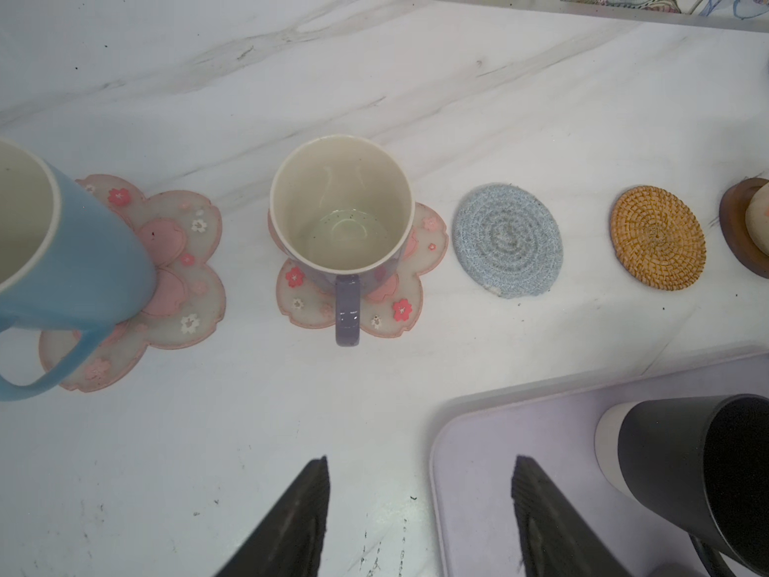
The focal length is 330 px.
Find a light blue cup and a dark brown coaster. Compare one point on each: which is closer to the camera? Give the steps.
Light blue cup: pixel (53, 267), depth ≈ 15.8 cm
Dark brown coaster: pixel (762, 265), depth ≈ 34.9 cm
Depths: 15.8 < 34.9
Closer: light blue cup
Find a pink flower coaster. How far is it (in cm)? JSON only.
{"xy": [175, 221], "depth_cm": 26.8}
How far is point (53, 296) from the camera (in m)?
0.17
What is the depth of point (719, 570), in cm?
21.4
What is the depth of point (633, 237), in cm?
33.6
